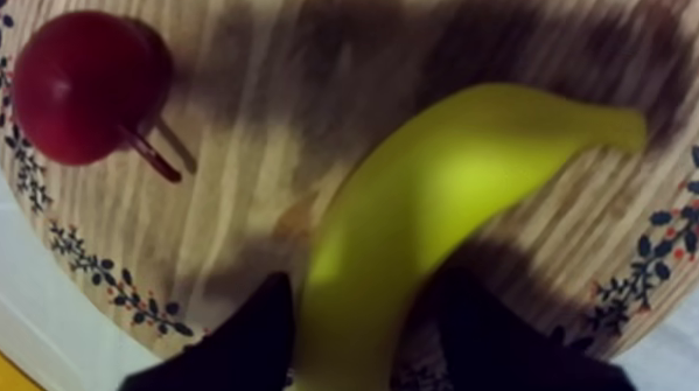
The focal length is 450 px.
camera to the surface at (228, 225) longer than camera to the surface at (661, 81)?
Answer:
yes
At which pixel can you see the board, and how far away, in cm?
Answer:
(260, 91), 15 centimeters
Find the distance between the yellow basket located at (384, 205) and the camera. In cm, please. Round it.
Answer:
No yellow basket in view, so I can't say.
